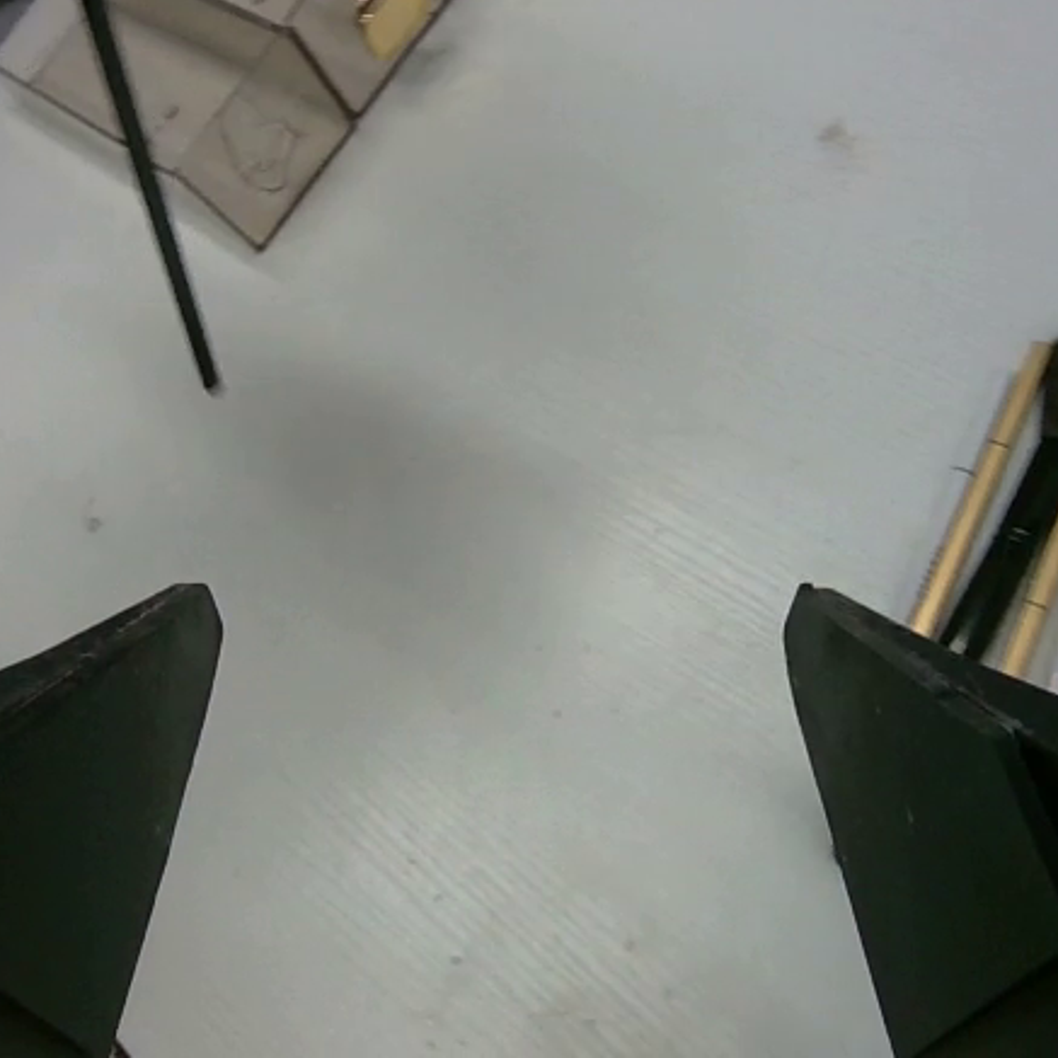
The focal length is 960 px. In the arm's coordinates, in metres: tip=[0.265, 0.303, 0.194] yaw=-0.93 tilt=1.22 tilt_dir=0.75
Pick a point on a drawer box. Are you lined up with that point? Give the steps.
Drawer box: at (286, 66)
Going straight down, the gripper lands at: (680, 722)
Error right in the image ≈ -0.139 m
Error up in the image ≈ 0.271 m
Image right, in the arm's axes = (cos(yaw), sin(yaw)) = (cos(-0.93), sin(-0.93)) = (0.598, -0.802)
Image up, in the arm's axes = (-sin(yaw), cos(yaw)) = (0.802, 0.598)
Move = error right × image right + error up × image up = -0.139 × (0.598, -0.802) + 0.271 × (0.802, 0.598) = (0.134, 0.274) m
New position = tip + move = (0.265, 0.303) + (0.134, 0.274) = (0.399, 0.577) m
Distance to move = √(0.134² + 0.274²) = 0.305 m
Lined up (within 0.02 m)? 0.305 ≥ 0.02, so no
